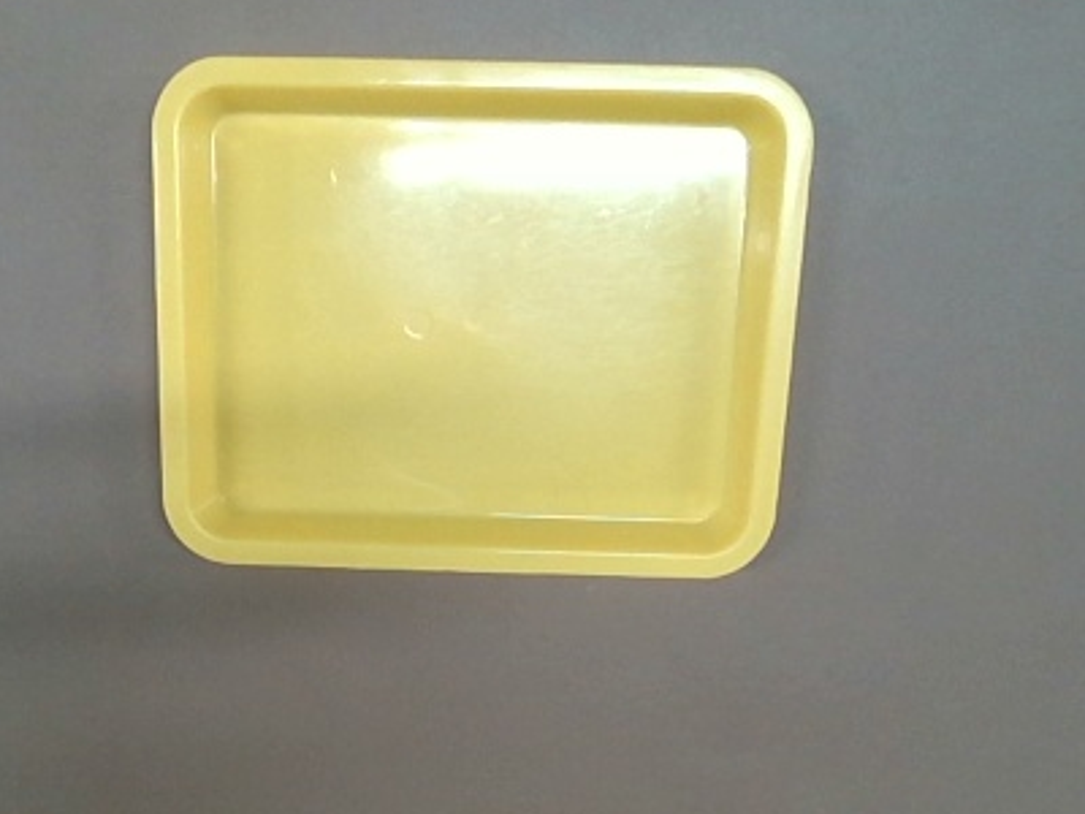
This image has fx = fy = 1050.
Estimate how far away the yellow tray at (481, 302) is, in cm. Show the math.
Actual size ≈ 33.0 cm
Opposite edges: (159, 309), (793, 324)
Size in the image = √((793 − 159)² + (324 − 309)²) = 634 px
Depth = focal length × actual size / size in the image = 1050 × 33.0 / 634 = 54.7 cm
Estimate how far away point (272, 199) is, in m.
0.560
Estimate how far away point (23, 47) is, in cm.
54.7
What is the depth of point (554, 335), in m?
0.570
